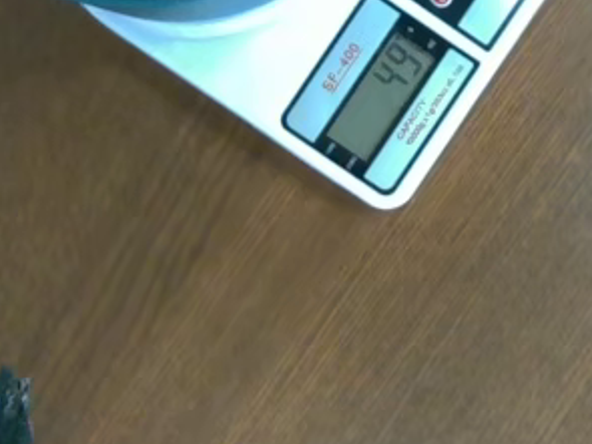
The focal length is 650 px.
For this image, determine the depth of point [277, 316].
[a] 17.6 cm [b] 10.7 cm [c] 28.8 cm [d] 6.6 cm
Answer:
[c]
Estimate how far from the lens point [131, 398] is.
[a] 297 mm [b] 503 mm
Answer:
[a]
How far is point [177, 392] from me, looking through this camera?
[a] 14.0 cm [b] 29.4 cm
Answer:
[b]
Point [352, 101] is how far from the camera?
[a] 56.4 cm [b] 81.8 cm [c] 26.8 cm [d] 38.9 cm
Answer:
[c]
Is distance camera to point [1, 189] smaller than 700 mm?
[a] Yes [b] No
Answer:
[a]
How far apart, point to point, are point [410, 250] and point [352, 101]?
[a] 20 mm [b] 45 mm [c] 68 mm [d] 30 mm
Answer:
[c]
